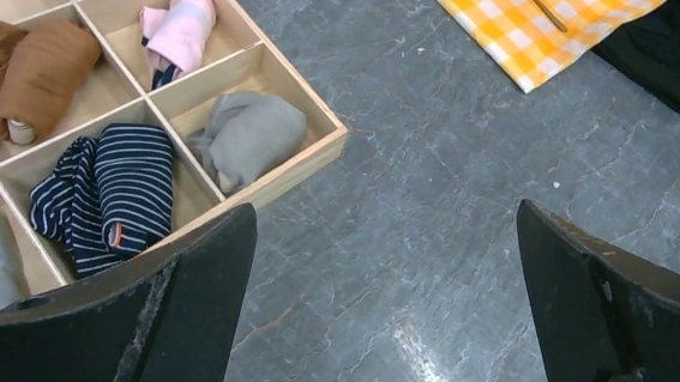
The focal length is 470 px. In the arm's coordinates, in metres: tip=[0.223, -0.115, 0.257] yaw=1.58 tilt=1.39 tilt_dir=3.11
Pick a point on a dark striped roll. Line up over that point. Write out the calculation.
Dark striped roll: at (113, 181)
Where the gripper would land: (317, 328)
Offset right in the image ≈ -0.152 m
Offset up in the image ≈ 0.083 m
Image right, in the arm's axes = (cos(yaw), sin(yaw)) = (cos(1.58), sin(1.58)) = (-0.009, 1.000)
Image up, in the arm's axes = (-sin(yaw), cos(yaw)) = (-1.000, -0.009)
Move = offset right × image right + offset up × image up = -0.152 × (-0.009, 1.000) + 0.083 × (-1.000, -0.009) = (-0.082, -0.153) m
New position = tip + move = (0.223, -0.115) + (-0.082, -0.153) = (0.141, -0.268) m
Distance to move = √((-0.082)² + (-0.153)²) = 0.174 m
Lined up to begin with (within 0.02 m)? 0.174 ≥ 0.02, so no
